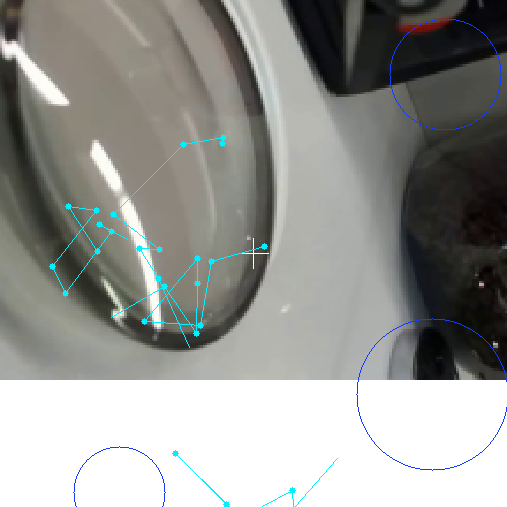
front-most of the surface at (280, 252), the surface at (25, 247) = The surface at (25, 247)
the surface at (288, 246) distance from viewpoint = 319 mm
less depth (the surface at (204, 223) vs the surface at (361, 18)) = The surface at (361, 18)
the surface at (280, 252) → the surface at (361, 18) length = 196 mm
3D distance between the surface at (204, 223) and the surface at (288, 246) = 87 mm
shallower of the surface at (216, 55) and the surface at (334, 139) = The surface at (216, 55)
